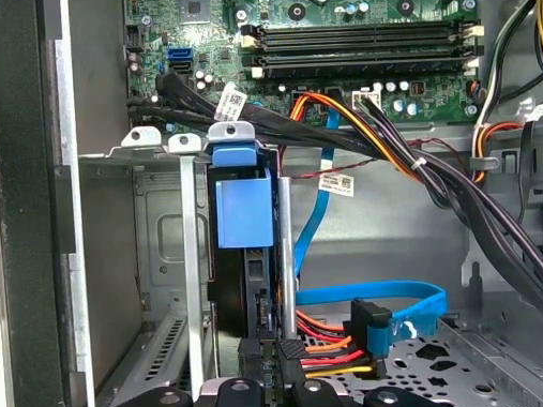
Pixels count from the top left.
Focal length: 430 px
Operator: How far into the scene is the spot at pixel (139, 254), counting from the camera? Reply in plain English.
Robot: Looking through the camera, the spot at pixel (139, 254) is about 309 millimeters away.
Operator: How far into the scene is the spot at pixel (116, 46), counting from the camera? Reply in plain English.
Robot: Looking through the camera, the spot at pixel (116, 46) is about 267 millimeters away.
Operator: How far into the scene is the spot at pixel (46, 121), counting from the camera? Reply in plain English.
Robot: Looking through the camera, the spot at pixel (46, 121) is about 141 millimeters away.
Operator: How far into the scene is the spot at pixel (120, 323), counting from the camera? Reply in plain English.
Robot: Looking through the camera, the spot at pixel (120, 323) is about 250 millimeters away.
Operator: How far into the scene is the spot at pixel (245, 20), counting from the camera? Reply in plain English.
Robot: Looking through the camera, the spot at pixel (245, 20) is about 292 millimeters away.
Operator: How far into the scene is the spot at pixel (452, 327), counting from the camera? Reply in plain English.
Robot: Looking through the camera, the spot at pixel (452, 327) is about 323 millimeters away.
